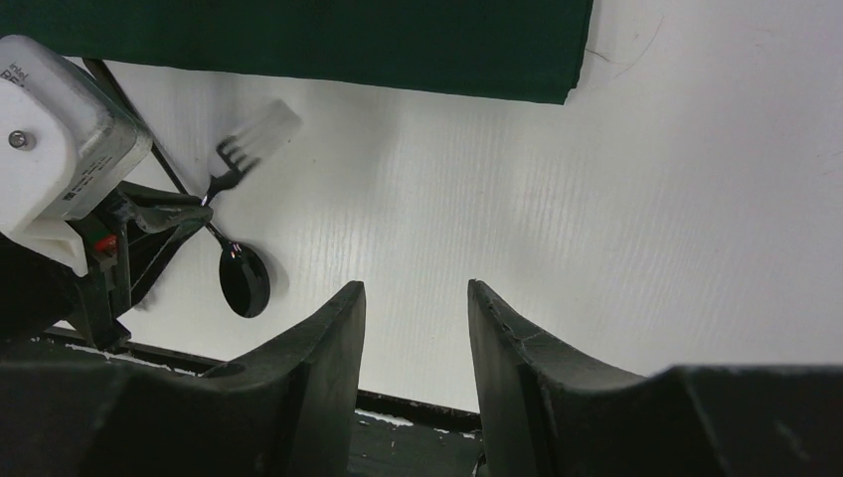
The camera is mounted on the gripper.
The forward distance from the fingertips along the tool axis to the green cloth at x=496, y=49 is 148 mm.
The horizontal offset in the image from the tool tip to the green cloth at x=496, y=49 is 44 mm to the right.
